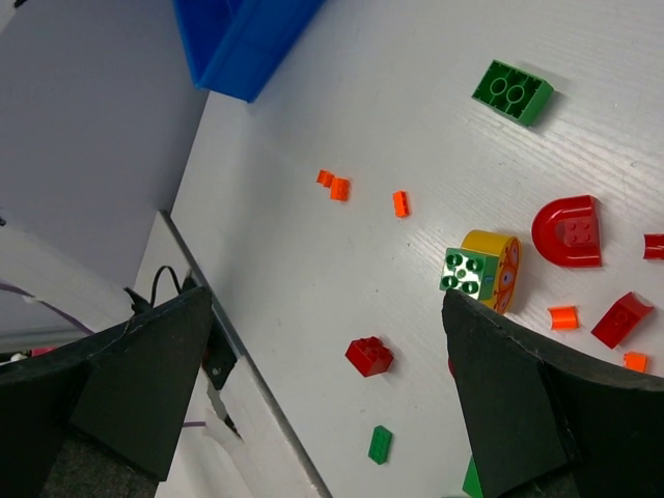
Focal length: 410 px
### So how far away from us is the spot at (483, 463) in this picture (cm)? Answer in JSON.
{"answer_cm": 10.6}

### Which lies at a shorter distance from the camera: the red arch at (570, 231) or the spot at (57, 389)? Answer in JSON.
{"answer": "spot at (57, 389)"}

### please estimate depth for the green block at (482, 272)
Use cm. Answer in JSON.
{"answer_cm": 27.3}

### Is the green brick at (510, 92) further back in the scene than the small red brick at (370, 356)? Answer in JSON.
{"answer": false}

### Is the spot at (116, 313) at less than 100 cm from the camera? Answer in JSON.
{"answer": true}

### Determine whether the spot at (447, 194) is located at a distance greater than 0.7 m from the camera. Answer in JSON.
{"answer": false}

